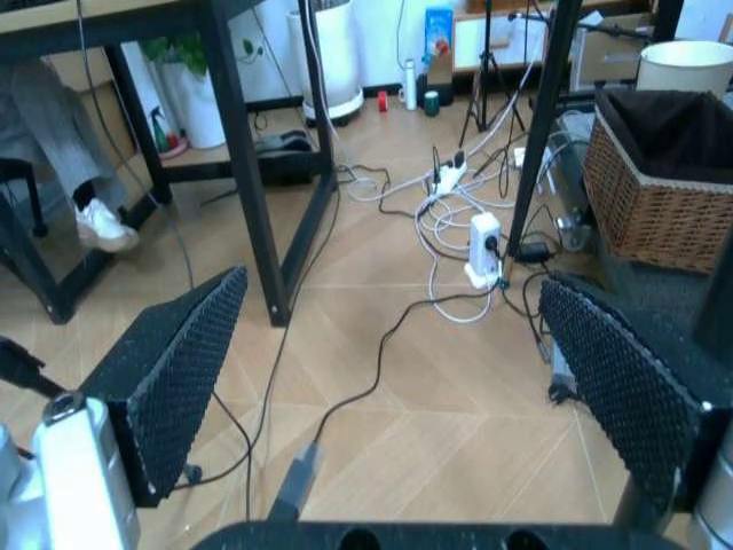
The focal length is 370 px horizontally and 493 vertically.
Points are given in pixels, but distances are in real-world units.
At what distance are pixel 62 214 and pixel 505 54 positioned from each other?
8.101 ft

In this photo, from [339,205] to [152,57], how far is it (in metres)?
1.364

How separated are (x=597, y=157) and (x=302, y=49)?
1582 millimetres

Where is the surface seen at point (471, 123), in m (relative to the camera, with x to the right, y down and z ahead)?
(0.582, -0.629, 2.015)

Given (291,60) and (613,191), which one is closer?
(613,191)

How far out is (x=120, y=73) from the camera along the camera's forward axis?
63.68 inches

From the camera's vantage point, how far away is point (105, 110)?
2.181 meters

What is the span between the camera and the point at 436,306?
1134mm

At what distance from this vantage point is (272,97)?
2.598 metres

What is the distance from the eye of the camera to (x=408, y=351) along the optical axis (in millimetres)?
1035

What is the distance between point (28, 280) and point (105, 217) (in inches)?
11.39

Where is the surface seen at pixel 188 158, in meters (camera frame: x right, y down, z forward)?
(-1.087, -0.548, 2.274)

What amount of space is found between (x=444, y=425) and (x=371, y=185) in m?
1.035

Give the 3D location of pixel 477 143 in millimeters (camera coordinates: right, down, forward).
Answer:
(559, -497, 1837)

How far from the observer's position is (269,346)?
3.667ft

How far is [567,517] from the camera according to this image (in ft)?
2.305

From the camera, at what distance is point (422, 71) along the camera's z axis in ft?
7.837

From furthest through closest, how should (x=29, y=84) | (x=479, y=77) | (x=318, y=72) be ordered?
(x=479, y=77)
(x=318, y=72)
(x=29, y=84)

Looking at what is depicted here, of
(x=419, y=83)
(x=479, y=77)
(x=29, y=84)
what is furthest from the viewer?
(x=419, y=83)

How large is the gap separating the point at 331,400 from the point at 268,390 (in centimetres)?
18.3

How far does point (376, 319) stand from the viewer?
113.5 centimetres

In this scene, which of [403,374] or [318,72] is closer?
[403,374]

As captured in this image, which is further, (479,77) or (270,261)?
(479,77)
